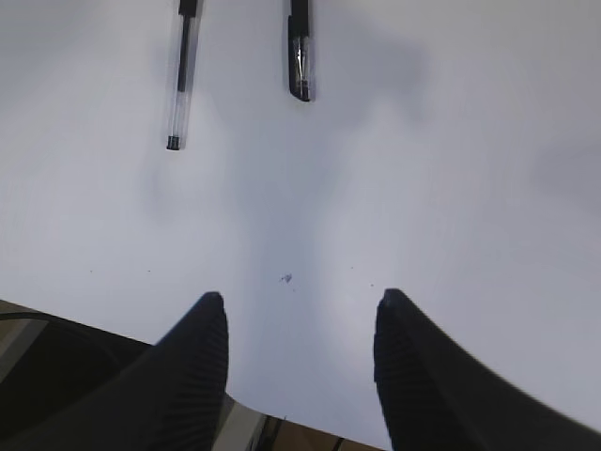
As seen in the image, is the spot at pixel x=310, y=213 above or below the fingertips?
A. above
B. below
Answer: A
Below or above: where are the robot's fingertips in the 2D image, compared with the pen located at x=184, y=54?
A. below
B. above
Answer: A
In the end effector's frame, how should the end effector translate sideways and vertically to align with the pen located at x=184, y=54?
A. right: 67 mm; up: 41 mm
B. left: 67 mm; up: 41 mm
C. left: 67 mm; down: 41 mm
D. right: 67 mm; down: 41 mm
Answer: B
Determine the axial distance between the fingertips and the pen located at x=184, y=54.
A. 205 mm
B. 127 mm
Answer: A
